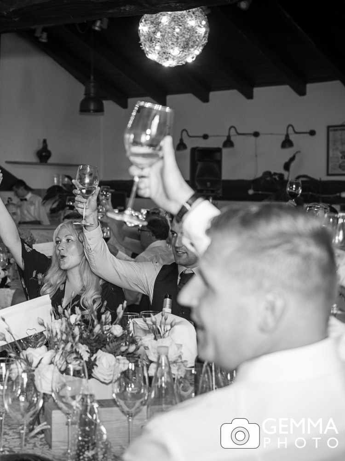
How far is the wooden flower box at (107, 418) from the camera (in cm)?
174.3
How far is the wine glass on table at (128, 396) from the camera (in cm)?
169.7
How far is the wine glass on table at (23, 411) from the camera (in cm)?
166.5
